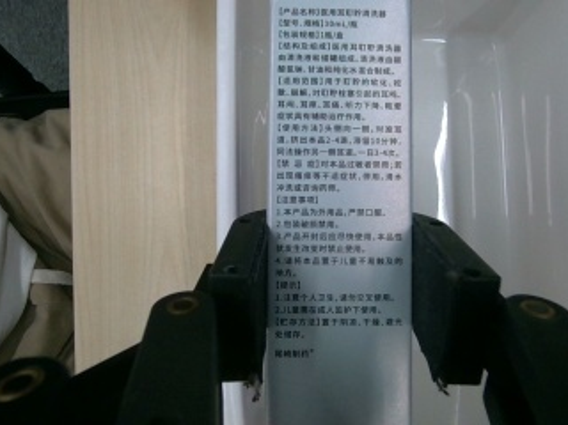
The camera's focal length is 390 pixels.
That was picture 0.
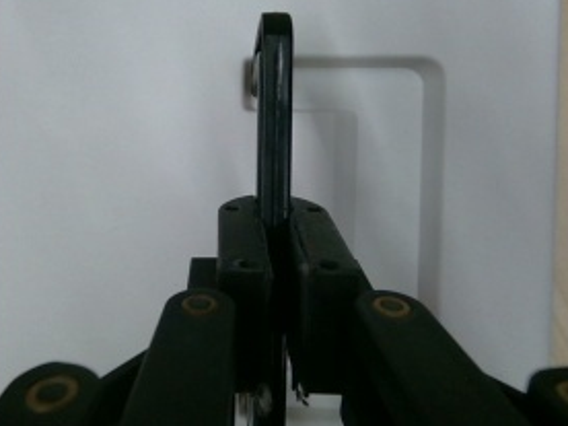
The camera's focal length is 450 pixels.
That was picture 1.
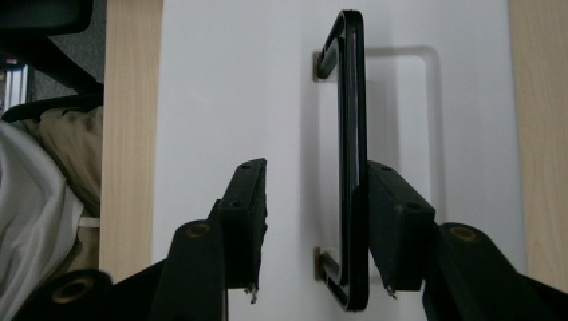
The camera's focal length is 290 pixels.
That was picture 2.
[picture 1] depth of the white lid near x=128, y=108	162 millimetres.
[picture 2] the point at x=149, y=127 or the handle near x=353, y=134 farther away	The point at x=149, y=127.
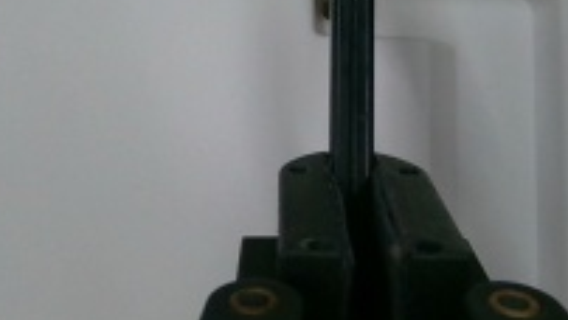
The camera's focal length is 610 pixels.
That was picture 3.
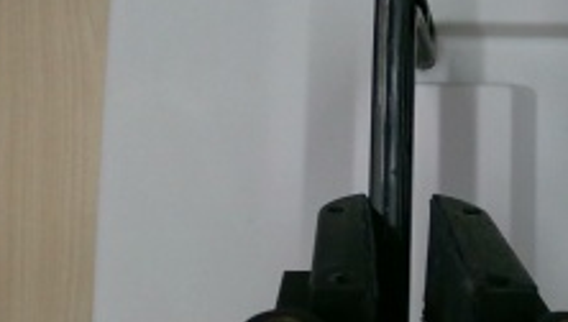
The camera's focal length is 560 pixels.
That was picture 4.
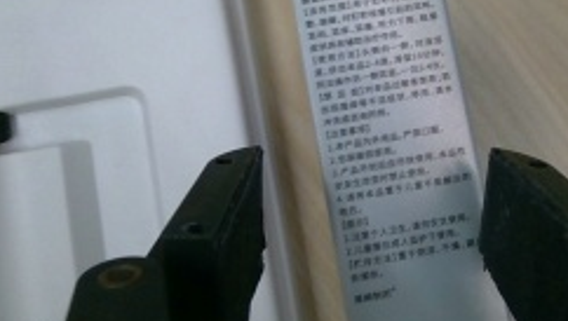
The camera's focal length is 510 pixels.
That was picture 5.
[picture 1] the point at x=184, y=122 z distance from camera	164 millimetres.
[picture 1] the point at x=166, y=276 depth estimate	167 millimetres.
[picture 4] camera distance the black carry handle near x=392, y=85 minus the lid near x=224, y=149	-95 millimetres.
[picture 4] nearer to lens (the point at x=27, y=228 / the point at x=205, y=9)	The point at x=205, y=9.
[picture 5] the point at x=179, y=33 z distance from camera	183 millimetres.
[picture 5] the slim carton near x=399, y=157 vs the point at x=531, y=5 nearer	The slim carton near x=399, y=157.
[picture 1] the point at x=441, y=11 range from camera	166 millimetres.
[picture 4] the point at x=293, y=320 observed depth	70 millimetres.
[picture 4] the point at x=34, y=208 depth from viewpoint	317 millimetres.
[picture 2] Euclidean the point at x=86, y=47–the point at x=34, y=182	940 millimetres.
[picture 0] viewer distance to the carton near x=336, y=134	94 millimetres.
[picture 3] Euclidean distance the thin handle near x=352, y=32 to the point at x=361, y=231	31 millimetres.
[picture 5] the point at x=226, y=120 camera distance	180 millimetres.
